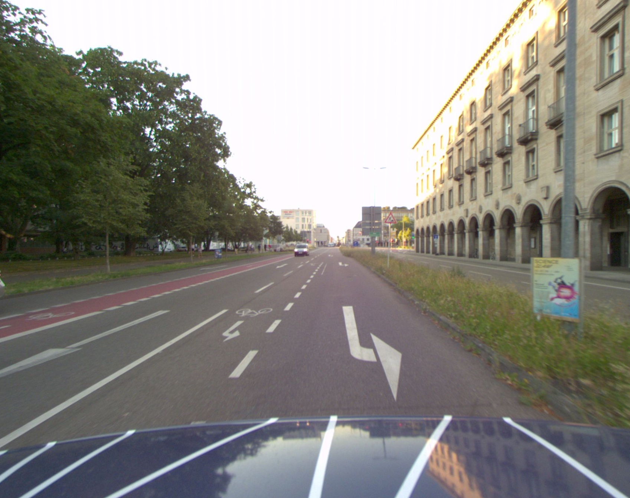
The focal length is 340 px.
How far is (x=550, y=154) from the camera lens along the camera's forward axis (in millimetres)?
22152

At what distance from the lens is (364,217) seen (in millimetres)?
33288

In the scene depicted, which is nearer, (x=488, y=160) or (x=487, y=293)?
(x=487, y=293)

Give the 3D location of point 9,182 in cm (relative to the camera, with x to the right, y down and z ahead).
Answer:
(-1290, -283, 1511)

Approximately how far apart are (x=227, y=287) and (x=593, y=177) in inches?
815

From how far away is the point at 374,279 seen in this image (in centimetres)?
1473

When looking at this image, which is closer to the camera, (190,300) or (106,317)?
(106,317)

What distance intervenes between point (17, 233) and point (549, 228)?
55738mm

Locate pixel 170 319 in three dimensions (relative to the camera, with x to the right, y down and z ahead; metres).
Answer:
(-3.39, 1.65, 8.19)

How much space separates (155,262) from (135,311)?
24.1 metres

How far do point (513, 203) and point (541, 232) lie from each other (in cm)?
425

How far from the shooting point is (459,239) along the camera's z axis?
40.2m

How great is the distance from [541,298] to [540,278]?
30 centimetres

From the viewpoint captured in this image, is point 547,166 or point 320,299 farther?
point 547,166

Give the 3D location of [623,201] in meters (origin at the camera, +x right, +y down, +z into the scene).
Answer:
(19.64, -3.04, 20.30)

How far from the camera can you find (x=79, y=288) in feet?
48.6

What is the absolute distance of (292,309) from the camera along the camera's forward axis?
8.86 metres

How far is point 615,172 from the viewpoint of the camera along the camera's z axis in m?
16.8

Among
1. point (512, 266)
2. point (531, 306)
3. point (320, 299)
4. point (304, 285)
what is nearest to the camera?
point (531, 306)

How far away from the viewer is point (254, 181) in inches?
2710

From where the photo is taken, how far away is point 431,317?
6561mm

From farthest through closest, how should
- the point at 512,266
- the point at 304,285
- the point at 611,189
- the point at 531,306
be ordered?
1. the point at 512,266
2. the point at 611,189
3. the point at 304,285
4. the point at 531,306

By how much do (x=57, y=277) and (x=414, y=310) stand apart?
1916 cm
